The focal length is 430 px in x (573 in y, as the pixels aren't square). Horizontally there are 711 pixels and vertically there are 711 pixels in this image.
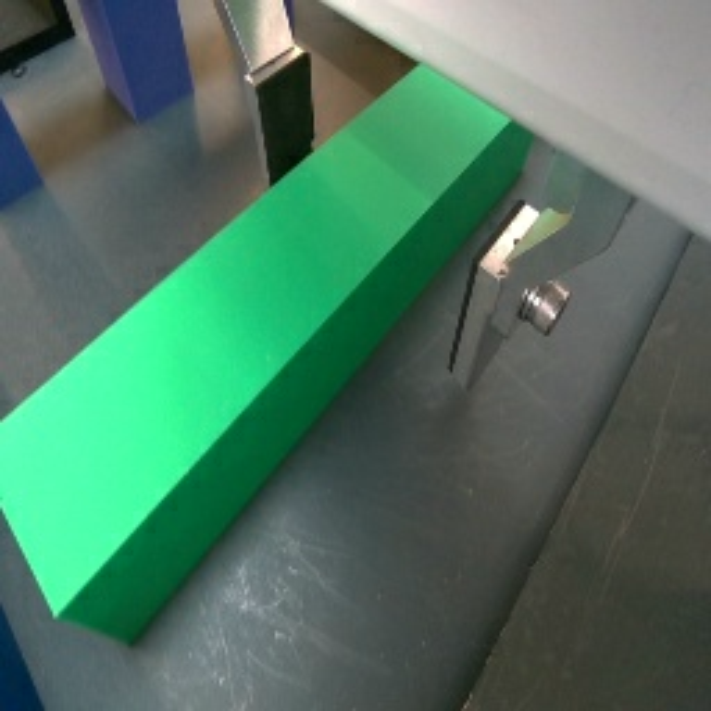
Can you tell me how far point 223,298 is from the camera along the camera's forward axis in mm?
111

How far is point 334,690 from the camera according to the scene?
0.108m

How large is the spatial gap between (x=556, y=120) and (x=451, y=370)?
0.084m

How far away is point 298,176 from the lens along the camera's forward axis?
131 mm

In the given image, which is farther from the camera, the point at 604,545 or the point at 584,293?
the point at 584,293

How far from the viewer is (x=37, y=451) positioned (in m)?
0.093

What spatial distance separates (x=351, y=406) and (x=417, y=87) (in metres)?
0.088

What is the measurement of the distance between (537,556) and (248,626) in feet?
0.270

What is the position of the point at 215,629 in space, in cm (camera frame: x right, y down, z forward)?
(-3.5, 5.4, 11.3)

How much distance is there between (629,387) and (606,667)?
0.070 metres

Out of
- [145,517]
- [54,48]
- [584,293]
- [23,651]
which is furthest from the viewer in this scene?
[54,48]

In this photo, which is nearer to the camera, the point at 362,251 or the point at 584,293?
the point at 362,251

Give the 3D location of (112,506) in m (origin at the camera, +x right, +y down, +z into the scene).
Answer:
(-0.048, 0.023, 0.089)

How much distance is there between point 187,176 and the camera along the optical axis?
0.594 ft

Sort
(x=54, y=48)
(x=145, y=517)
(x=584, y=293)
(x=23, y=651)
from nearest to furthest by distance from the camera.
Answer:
1. (x=145, y=517)
2. (x=23, y=651)
3. (x=584, y=293)
4. (x=54, y=48)

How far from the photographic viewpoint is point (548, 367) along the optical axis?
15.1cm

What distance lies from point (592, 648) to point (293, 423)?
0.272 feet

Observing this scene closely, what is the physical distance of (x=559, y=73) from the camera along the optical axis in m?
0.059

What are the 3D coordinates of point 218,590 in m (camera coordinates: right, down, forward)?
(-0.035, 0.048, 0.117)

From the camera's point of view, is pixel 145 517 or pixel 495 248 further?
pixel 495 248

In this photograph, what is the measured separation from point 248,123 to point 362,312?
0.111 m

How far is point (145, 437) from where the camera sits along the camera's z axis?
0.312 feet

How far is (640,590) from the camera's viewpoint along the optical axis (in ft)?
0.311
